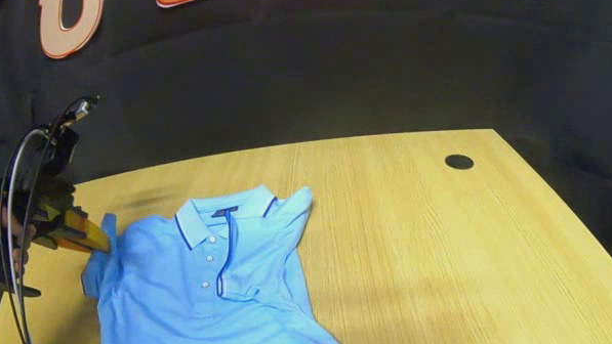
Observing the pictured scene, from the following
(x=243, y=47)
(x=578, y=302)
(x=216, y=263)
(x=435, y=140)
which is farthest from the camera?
(x=435, y=140)

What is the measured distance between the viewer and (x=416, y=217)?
407mm

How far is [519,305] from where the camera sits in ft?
0.83

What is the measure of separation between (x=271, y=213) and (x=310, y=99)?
0.26 meters

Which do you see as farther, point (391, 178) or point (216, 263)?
point (391, 178)

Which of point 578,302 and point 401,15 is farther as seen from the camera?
point 401,15

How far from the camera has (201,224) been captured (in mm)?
471

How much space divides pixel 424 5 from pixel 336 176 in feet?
1.15

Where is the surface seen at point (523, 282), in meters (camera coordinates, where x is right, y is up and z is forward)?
(0.229, -0.131, 0.276)

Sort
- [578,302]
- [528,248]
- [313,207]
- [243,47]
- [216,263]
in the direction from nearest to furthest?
[578,302], [528,248], [216,263], [313,207], [243,47]

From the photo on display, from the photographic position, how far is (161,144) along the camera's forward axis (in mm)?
670

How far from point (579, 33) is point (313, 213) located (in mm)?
591

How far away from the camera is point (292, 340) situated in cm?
27.4

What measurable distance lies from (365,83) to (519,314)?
1.560ft

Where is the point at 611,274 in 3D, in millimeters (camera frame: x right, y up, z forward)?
(350, -127, 241)

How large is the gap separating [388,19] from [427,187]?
0.32 metres

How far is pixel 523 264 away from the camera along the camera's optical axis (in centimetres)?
29.7

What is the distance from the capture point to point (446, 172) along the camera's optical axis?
1.616 feet

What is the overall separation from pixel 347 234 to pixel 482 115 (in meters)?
0.40

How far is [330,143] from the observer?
2.104ft

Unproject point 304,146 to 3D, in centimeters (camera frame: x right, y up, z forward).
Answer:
(-0.3, 5.6, 64.5)

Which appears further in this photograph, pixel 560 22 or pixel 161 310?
pixel 560 22

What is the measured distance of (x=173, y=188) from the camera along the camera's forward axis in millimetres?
592
